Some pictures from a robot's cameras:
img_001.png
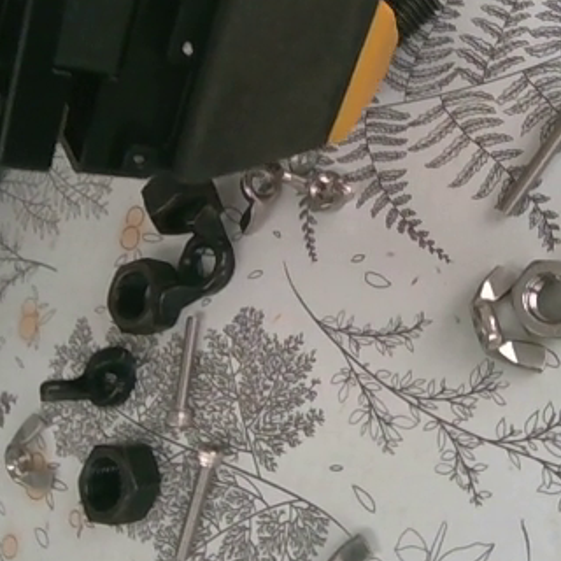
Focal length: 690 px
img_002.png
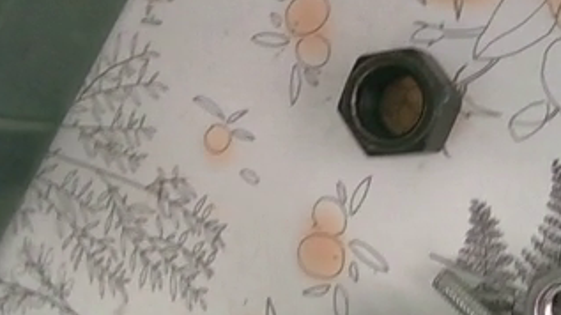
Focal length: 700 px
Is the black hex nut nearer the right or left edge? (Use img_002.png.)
right
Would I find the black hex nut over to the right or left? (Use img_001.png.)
left
